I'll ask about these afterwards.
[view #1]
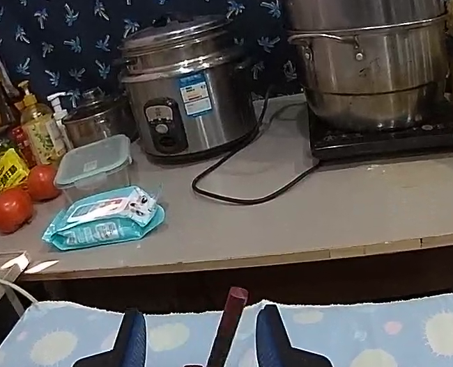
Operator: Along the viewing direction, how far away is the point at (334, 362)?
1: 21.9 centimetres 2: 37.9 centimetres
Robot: 2
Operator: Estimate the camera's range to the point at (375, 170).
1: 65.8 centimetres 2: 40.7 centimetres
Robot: 1
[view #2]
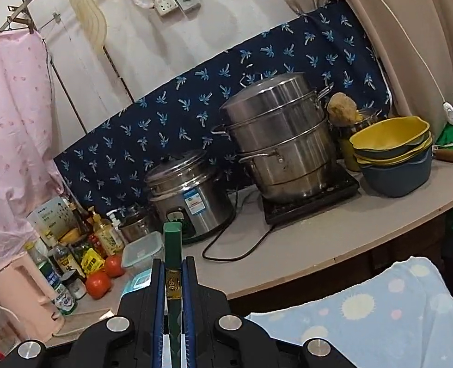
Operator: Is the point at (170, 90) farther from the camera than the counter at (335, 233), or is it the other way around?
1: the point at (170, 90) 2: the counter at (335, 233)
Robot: 1
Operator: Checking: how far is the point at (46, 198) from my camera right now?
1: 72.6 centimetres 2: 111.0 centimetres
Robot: 2
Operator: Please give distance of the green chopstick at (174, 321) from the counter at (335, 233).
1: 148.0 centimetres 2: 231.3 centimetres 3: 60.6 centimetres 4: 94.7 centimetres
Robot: 3
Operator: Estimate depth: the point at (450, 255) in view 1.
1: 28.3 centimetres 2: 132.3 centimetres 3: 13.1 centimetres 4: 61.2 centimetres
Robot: 4
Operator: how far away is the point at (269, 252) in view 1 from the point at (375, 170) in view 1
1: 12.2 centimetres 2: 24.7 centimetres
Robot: 2
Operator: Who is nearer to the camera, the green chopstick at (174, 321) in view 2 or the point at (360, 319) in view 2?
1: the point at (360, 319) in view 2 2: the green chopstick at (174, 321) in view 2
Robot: 2
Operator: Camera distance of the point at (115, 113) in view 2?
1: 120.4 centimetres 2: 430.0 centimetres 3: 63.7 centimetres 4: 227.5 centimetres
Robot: 1
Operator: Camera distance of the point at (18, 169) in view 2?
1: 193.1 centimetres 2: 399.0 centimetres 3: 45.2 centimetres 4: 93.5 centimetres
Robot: 4
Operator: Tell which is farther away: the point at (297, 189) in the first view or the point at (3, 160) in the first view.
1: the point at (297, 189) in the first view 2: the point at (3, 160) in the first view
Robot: 2
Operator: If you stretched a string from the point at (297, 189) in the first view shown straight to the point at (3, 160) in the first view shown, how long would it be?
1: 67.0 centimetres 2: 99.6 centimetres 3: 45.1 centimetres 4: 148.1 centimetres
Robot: 1
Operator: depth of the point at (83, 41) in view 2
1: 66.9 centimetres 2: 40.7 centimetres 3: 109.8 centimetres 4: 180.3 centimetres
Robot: 3
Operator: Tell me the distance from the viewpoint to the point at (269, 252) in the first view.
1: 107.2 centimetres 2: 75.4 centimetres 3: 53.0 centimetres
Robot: 3
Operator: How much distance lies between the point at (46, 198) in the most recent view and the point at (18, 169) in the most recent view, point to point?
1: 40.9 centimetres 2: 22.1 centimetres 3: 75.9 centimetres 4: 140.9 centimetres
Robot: 2
